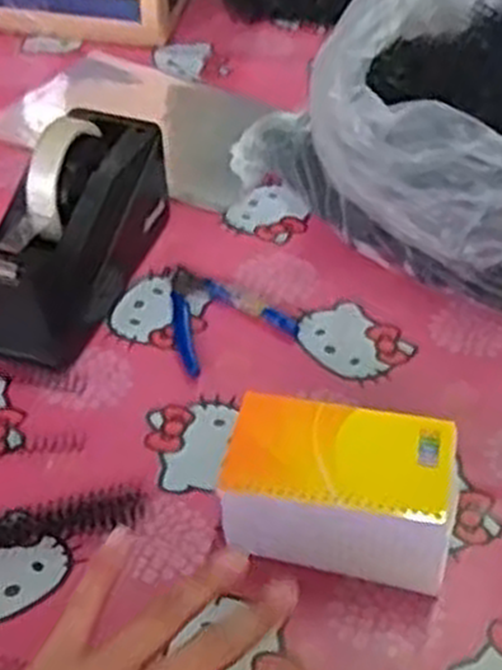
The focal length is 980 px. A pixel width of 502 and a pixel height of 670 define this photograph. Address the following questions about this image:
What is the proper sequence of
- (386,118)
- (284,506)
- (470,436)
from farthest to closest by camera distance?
(386,118) → (470,436) → (284,506)

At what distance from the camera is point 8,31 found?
111.4 cm

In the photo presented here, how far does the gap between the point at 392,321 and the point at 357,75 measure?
212 millimetres

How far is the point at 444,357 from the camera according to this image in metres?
0.727

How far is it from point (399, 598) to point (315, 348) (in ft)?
0.726

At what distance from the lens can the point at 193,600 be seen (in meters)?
0.415

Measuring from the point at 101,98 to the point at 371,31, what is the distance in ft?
1.164

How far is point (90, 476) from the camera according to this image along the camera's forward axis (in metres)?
0.650

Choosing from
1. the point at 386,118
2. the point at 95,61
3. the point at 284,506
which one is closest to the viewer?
the point at 284,506

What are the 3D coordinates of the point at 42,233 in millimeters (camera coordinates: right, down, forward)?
(-147, -71, 723)

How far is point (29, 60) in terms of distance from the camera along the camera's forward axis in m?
1.081

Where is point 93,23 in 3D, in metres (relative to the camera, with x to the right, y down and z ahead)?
(-0.168, -0.334, 1.109)

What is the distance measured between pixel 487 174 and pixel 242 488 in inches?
12.64

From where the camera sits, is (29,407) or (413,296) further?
(413,296)

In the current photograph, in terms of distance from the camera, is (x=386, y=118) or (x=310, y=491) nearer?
(x=310, y=491)

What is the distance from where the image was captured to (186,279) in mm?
791

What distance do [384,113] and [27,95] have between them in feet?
1.486

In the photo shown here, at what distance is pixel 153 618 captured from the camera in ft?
1.343

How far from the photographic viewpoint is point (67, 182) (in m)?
0.727

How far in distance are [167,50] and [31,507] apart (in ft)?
2.029

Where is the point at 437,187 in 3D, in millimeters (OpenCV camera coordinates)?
(141, -111, 742)

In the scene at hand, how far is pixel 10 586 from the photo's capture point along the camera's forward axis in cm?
58.6
